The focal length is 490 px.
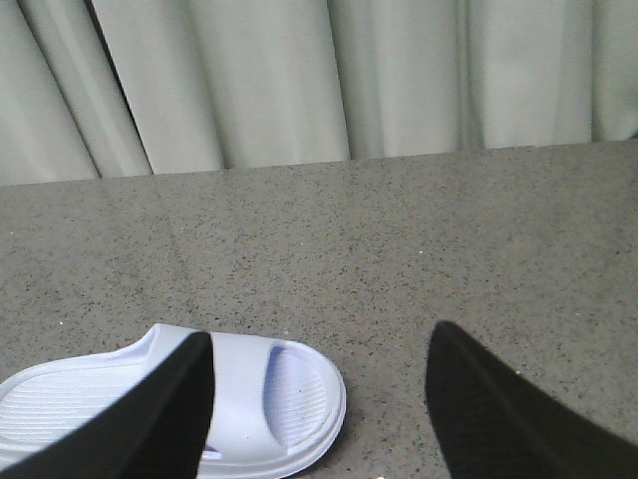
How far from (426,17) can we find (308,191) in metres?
0.226

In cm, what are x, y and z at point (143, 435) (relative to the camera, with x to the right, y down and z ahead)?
(-2.6, 3.0, 7.2)

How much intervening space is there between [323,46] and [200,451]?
513 mm

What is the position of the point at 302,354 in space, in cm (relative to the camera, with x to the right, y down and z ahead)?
(-1.4, 8.6, 33.5)

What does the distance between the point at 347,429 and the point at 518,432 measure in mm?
261

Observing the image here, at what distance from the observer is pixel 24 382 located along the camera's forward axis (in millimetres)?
341

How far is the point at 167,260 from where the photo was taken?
0.484 meters

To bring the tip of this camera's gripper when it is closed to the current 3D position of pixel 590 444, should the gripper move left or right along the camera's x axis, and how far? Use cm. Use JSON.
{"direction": "right", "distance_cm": 3.5}

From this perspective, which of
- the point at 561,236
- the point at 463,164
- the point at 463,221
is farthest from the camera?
the point at 463,164

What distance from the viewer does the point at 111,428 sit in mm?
75

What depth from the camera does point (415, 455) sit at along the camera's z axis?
293 mm

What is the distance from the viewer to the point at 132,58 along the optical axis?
0.558 meters

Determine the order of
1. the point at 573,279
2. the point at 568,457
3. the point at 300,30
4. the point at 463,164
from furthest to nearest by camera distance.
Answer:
1. the point at 463,164
2. the point at 300,30
3. the point at 573,279
4. the point at 568,457

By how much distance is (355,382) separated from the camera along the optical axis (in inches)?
13.37

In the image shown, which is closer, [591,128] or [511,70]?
[511,70]

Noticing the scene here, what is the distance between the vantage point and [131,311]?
0.428m

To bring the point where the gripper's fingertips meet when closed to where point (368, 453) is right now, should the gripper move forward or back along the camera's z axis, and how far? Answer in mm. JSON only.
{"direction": "forward", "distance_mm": 179}

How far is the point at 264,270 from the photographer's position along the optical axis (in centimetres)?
45.4

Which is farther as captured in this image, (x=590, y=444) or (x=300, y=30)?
(x=300, y=30)

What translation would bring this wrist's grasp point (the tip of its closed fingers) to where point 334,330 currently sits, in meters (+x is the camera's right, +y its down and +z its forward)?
(0.008, 0.048, 0.265)

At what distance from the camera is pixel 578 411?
30.4 centimetres

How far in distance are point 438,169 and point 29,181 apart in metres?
0.545

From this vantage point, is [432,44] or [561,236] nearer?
[561,236]

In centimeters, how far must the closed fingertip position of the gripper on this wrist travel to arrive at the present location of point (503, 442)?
5.1

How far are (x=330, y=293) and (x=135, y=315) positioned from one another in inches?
6.67

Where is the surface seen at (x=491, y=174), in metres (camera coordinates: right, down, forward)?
(0.190, -0.062, 0.550)

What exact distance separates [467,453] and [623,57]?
0.607 meters
